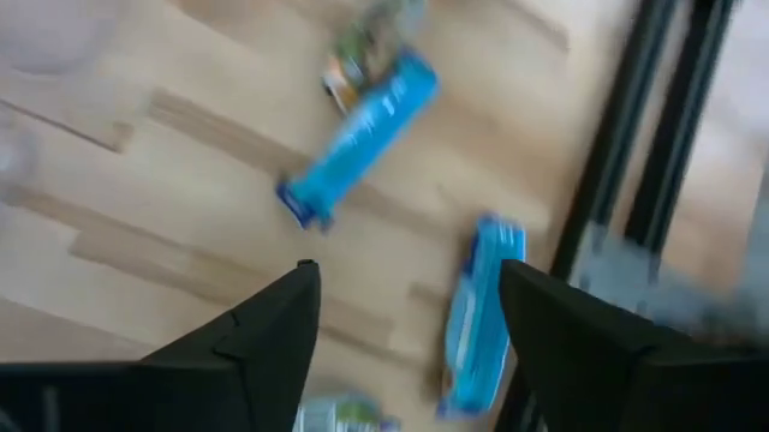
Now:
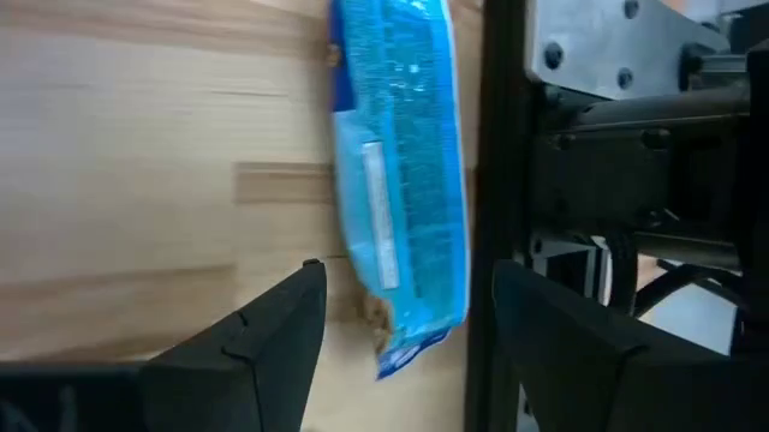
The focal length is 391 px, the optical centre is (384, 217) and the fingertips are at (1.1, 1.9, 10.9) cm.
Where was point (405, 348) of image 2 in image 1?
[457, 405]
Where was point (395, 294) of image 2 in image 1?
[462, 373]
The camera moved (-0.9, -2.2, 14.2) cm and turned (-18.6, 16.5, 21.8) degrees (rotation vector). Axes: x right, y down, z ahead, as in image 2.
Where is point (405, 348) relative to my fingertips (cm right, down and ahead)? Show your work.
Same point in image 1: (457, 405)
Lens distortion: small
Without the rotation = (457, 405) rotated by (18.6, -16.5, -21.8) degrees = (379, 249)
Shift in y = 249 − 348 = -99 px
Pixels from centre = 249 − 217 = 32 px
Depth = (focal length × move down − pixels from centre × move ahead) ÷ shift = (391 × (-2.2) − 32 × 14.2) ÷ (-99) = (-860.2 − 454.4) ÷ (-99) = -1314.6 ÷ (-99) = 13.3 cm
Right of the camera = (x − centre x) × depth ÷ focal length = (405 − 384) × 13.3 ÷ 391 = 0.7 cm
Down from the camera = (y − centre y) × depth ÷ focal length = (348 − 217) × 13.3 ÷ 391 = 4.5 cm
From the fingertips = (right, down, depth) − fingertips = (0.7, 4.5, 13.3) − (1.1, 1.9, 10.9) = (-0.4, 2.6, 2.4) cm
Would the fingertips close on that exact spot? no
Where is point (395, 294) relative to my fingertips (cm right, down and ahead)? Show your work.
Same point in image 1: (462, 373)
Lens distortion: small
Without the rotation = (462, 373) rotated by (18.6, -16.5, -21.8) degrees = (373, 223)
Shift in y = 223 − 294 = -71 px
Pixels from centre = 223 − 217 = 6 px
Depth = (focal length × move down − pixels from centre × move ahead) ÷ shift = (391 × (-2.2) − 6 × 14.2) ÷ (-71) = (-860.2 − 85.2) ÷ (-71) = -945.4 ÷ (-71) = 13.3 cm
Right of the camera = (x − centre x) × depth ÷ focal length = (395 − 384) × 13.3 ÷ 391 = 0.4 cm
Down from the camera = (y − centre y) × depth ÷ focal length = (294 − 217) × 13.3 ÷ 391 = 2.6 cm
From the fingertips = (right, down, depth) − fingertips = (0.4, 2.6, 13.3) − (1.1, 1.9, 10.9) = (-0.7, 0.7, 2.4) cm
Would the fingertips close on that exact spot? no
